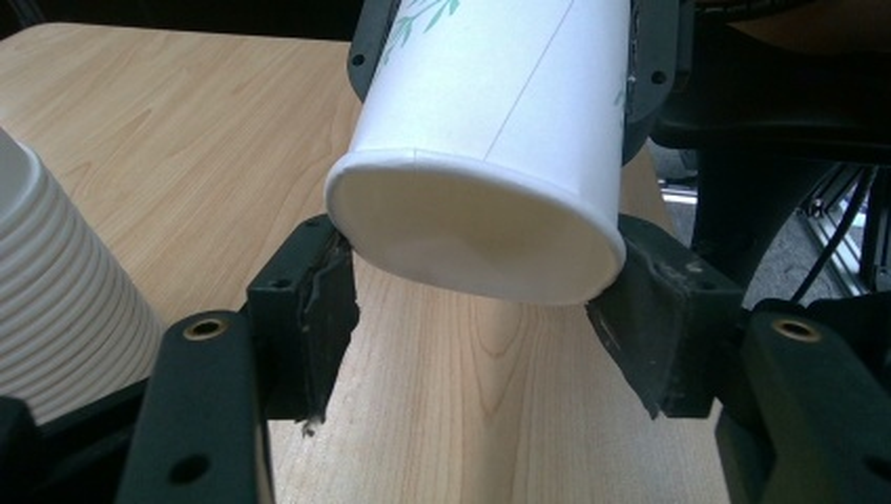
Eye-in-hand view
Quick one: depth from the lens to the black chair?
29.5 centimetres.
